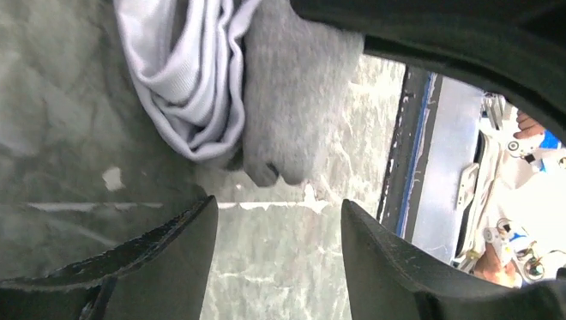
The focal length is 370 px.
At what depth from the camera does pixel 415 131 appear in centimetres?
37.4

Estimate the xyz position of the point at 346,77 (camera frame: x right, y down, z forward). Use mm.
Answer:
(23, -30, 135)

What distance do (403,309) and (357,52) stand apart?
0.096m

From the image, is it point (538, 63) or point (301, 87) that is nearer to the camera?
point (538, 63)

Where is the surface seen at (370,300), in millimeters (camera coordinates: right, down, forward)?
(21, 34, 89)

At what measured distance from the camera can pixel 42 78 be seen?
0.097 metres

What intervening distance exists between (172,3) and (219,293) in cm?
12.3

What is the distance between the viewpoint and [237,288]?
179mm

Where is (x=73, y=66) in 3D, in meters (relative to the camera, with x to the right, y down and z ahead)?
(-0.057, -0.026, 0.103)

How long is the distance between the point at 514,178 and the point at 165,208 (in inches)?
49.98

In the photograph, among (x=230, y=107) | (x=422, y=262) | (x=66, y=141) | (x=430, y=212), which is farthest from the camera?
(x=430, y=212)

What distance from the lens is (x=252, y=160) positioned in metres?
0.123

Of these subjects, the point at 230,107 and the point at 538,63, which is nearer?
the point at 538,63

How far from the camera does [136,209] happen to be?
0.415 feet

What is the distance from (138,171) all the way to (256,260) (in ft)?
0.286

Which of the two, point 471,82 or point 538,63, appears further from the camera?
point 471,82

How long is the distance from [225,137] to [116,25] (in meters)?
0.047

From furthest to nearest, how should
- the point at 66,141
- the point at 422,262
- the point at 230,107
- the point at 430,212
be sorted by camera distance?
the point at 430,212 → the point at 230,107 → the point at 66,141 → the point at 422,262

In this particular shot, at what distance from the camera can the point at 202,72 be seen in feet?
0.375

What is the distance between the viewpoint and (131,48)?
0.102 meters

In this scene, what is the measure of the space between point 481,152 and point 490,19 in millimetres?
944

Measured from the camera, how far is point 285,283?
215 millimetres

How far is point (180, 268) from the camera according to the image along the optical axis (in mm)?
101
